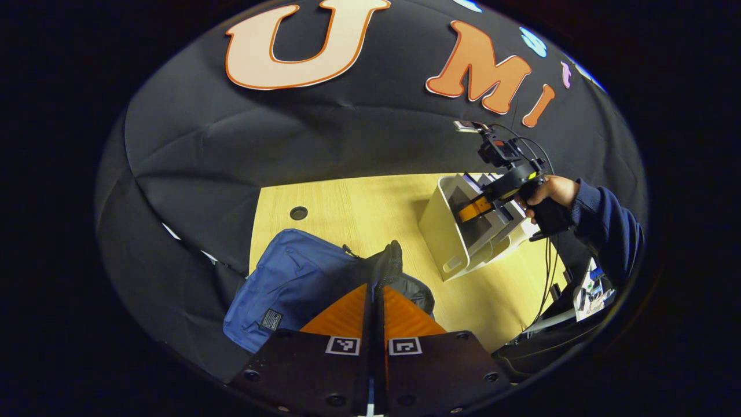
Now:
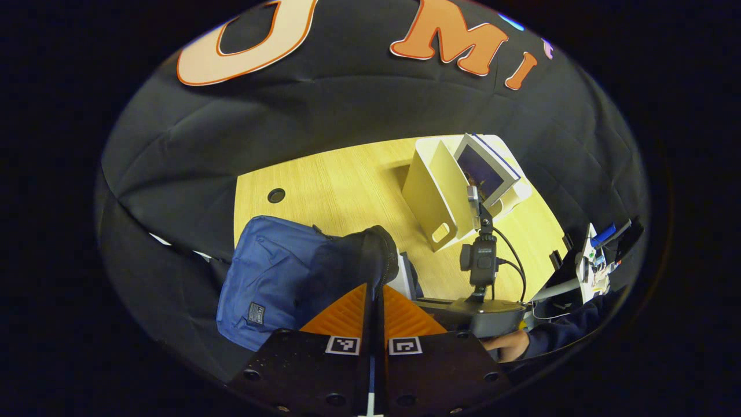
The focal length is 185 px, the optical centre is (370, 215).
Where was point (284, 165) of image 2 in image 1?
[309, 185]
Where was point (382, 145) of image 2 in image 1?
[403, 177]
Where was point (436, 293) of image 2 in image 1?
[442, 320]
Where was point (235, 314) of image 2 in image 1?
[247, 318]
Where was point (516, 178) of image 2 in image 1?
[524, 216]
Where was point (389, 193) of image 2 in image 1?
[407, 224]
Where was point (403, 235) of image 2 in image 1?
[416, 263]
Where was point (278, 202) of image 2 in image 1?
[299, 219]
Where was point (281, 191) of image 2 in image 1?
[304, 209]
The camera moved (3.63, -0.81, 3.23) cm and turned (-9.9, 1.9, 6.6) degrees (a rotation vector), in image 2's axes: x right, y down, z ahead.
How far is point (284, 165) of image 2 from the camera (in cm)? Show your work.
Same point in image 1: (309, 185)
Lens distortion: too large to triangulate
Depth ≈ 58.5 cm
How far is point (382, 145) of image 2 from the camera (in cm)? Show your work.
Same point in image 1: (403, 177)
Lens distortion: too large to triangulate
Depth ≈ 65.7 cm
